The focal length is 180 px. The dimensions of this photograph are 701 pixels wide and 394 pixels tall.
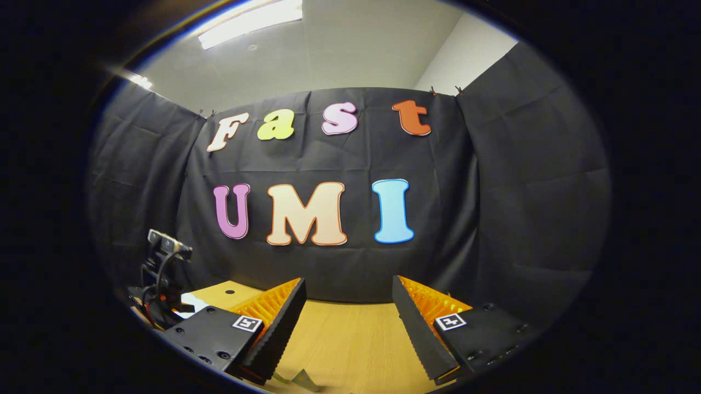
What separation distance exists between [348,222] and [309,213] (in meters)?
0.181

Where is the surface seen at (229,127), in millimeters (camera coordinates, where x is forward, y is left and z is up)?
(899, 843, 583)

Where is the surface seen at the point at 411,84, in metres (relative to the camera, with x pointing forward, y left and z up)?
(1.976, -0.929, 2.018)

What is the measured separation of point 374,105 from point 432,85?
1.441 m

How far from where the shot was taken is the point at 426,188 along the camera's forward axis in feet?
2.574

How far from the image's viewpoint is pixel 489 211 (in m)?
0.696

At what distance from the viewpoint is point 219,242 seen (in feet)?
2.497

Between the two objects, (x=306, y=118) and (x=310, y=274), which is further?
(x=306, y=118)

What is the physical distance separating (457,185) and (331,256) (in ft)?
2.414

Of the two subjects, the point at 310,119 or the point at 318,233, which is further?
the point at 310,119

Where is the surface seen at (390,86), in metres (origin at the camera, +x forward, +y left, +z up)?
(2.073, -0.605, 1.979)

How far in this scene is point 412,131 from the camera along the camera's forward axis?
0.843 meters

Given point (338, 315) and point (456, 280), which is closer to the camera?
point (338, 315)

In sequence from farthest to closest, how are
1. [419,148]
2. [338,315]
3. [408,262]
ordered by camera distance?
1. [419,148]
2. [408,262]
3. [338,315]

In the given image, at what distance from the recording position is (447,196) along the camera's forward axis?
77.0 cm

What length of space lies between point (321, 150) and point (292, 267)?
664 mm

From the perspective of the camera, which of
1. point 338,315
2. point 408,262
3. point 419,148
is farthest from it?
point 419,148

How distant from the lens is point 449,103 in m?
0.860

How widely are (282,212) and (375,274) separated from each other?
532 millimetres

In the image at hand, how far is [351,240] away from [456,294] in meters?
0.722

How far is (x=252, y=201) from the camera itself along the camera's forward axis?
78.0 cm

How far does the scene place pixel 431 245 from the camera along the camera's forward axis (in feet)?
2.420

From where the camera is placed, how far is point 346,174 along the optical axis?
31.93 inches
